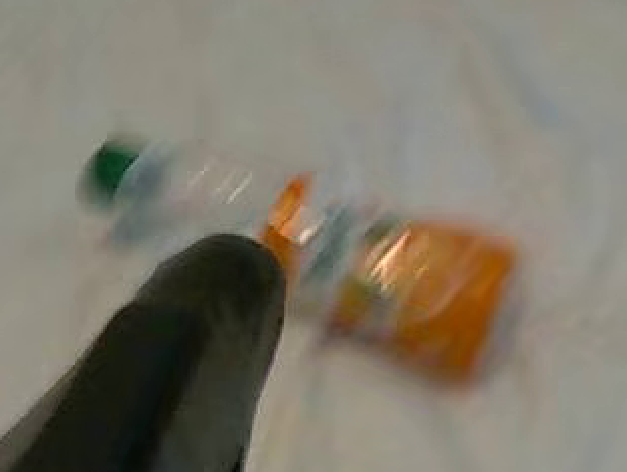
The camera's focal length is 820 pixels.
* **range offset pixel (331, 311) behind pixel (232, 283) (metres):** 0.22
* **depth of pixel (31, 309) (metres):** 0.35
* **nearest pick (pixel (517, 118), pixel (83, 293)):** pixel (83, 293)
